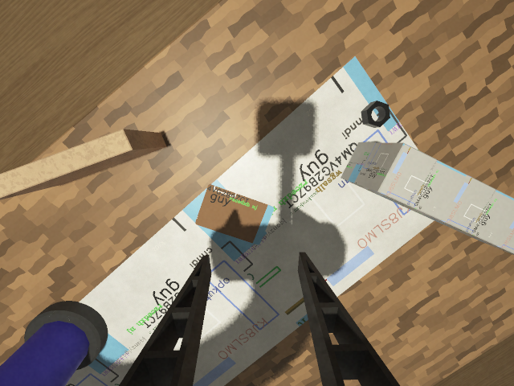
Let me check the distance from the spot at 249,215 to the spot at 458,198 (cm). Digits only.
21.3
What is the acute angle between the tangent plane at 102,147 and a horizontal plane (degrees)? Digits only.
0
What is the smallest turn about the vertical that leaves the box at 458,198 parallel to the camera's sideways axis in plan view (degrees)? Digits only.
24
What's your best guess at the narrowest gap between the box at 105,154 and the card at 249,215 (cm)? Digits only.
6.4
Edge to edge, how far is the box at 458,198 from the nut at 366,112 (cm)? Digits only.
2.1
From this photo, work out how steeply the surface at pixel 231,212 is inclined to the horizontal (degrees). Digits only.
0
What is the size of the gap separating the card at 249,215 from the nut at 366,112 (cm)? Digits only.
14.5
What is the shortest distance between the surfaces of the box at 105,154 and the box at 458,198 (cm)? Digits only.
21.1
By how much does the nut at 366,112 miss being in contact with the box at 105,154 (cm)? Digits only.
23.0
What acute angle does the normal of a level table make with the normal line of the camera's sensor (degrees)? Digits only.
13
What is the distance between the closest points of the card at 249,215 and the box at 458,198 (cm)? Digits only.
9.0
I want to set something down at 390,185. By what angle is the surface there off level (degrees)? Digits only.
0
